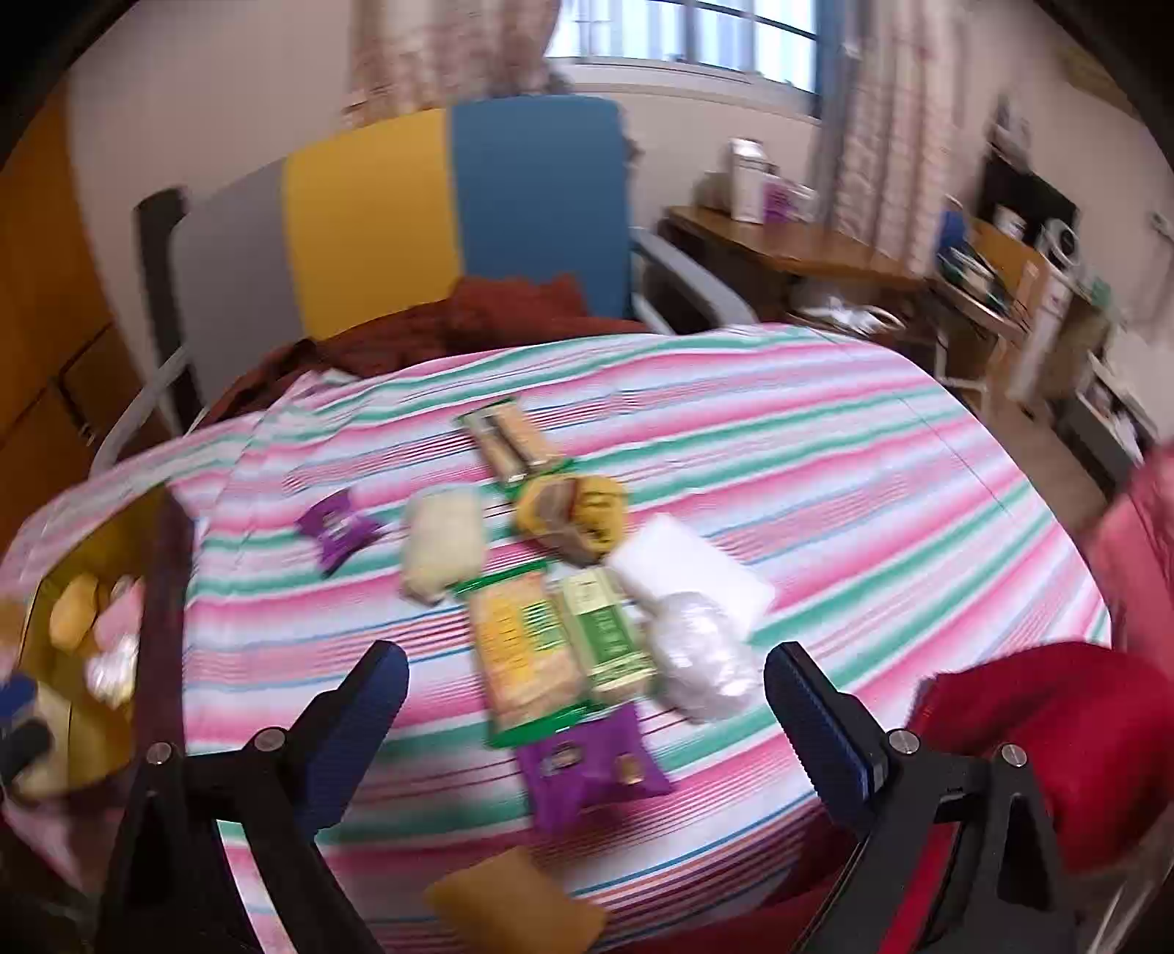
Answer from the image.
In the picture, if the yellow-green snack pack slid a little to the left, would the sideways gap between the yellow-green snack pack and the purple sachet near 338,530 widen? no
Would the purple sachet near 338,530 be cut away before the middle if you cropped the photo bit by bit from its left side? yes
Would the left-right distance between the white packet near 690,569 and the pale pouch start shrinking if the white packet near 690,569 rolled toward the right of the picture? no
